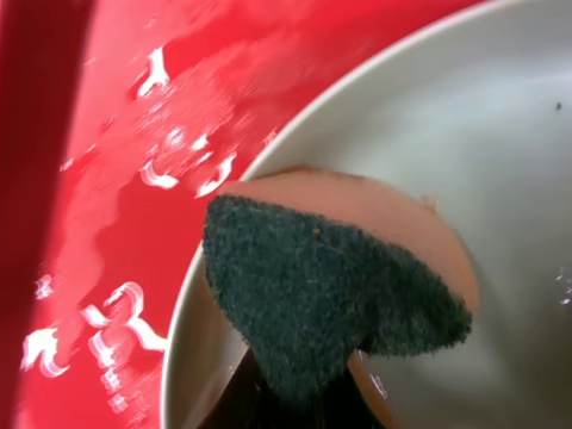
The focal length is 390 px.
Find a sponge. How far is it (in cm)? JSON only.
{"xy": [339, 272], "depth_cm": 6.7}
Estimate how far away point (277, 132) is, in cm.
9.7
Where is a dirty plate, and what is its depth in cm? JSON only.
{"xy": [505, 114], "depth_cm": 8.6}
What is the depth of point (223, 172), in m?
0.10
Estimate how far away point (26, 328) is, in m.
0.11
